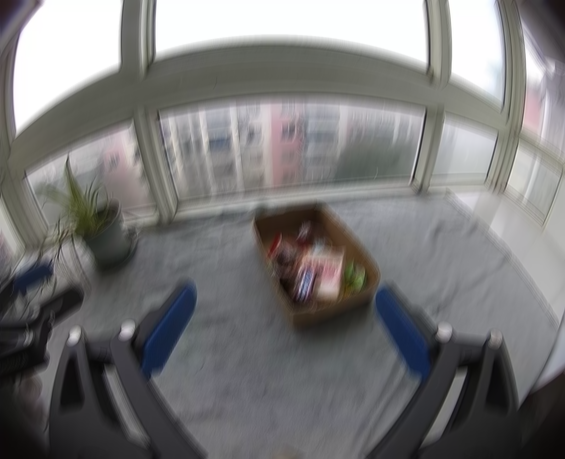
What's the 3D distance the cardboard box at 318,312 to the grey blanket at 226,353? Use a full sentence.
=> The actual distance between the cardboard box at 318,312 and the grey blanket at 226,353 is close to 0.158 m.
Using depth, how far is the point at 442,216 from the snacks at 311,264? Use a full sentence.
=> In the real scene, the point at 442,216 and the snacks at 311,264 are separated by 0.513 m, point to point.
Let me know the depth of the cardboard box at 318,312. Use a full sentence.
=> In camera coordinates, the cardboard box at 318,312 has a depth of 0.309 m.
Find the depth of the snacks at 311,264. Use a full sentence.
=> The range from the camera to the snacks at 311,264 is 0.384 m.
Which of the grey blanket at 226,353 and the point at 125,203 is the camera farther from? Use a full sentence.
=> Seen from the camera, of the grey blanket at 226,353 and the point at 125,203 the further one is the point at 125,203.
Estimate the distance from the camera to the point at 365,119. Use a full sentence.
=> The distance from the camera to the point at 365,119 is 0.558 m.
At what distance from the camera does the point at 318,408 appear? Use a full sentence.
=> The point at 318,408 has a depth from the camera of 0.215 m.
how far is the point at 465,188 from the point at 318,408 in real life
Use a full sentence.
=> The point at 318,408 and the point at 465,188 sit about 1.045 m from each other.
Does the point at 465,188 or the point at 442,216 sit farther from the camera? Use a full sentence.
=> Looking at the point at 465,188 and the point at 442,216, the one further back is the point at 465,188.
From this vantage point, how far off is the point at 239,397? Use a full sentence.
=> Relative to the camera, the point at 239,397 sits at a depth of 0.229 m.
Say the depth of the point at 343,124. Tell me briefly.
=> The point at 343,124 is at a depth of 0.559 m.
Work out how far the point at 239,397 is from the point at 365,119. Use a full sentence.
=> The direct distance between the point at 239,397 and the point at 365,119 works out to 0.710 m.
